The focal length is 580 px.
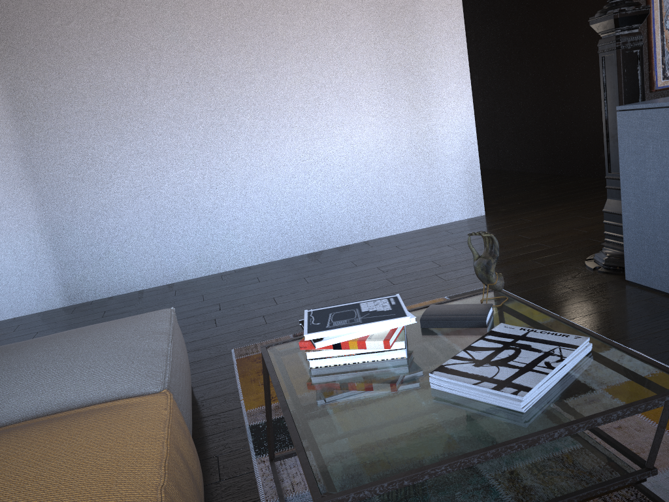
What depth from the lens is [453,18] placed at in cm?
454

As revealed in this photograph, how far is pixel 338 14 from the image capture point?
170 inches

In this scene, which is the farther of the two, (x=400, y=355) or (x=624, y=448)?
(x=400, y=355)

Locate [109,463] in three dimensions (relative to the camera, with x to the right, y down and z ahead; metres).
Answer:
(-0.47, 0.44, 1.21)

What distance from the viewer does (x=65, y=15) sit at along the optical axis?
390 cm

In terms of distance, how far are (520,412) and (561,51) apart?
563 cm

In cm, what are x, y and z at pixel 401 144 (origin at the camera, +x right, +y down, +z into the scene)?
(53, -88, 463)

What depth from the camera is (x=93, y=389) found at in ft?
5.48

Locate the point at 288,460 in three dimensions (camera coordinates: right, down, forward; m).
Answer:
(-0.14, 0.64, 1.79)

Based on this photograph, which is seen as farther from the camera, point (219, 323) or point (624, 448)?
point (219, 323)

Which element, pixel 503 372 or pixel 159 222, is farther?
pixel 159 222

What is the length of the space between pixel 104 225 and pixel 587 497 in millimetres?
3818

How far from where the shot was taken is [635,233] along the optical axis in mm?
2679

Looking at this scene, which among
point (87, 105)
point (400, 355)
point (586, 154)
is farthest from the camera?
point (586, 154)

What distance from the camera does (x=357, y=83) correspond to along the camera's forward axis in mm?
4454

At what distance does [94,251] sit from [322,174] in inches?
70.3

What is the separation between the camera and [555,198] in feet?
16.7

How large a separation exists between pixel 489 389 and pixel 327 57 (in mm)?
3682

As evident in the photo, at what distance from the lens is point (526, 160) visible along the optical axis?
22.6 feet

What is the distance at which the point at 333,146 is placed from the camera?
4500 mm

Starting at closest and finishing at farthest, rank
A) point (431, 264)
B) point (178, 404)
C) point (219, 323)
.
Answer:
point (178, 404) < point (219, 323) < point (431, 264)

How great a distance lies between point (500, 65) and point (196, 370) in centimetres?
579

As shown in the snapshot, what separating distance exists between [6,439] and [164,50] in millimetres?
3342
